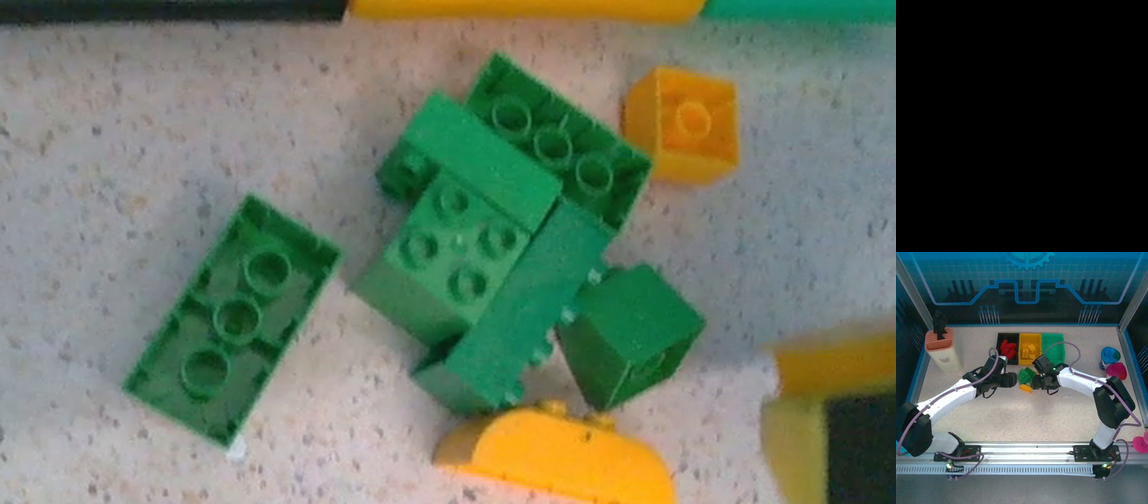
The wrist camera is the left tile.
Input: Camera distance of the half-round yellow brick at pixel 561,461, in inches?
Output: About 8.1 in
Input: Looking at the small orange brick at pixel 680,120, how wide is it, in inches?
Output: About 1.5 in
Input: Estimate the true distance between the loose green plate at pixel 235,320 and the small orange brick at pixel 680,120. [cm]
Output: About 16.8 cm
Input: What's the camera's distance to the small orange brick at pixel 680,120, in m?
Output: About 0.256 m
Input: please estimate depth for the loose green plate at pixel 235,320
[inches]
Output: About 8.0 in
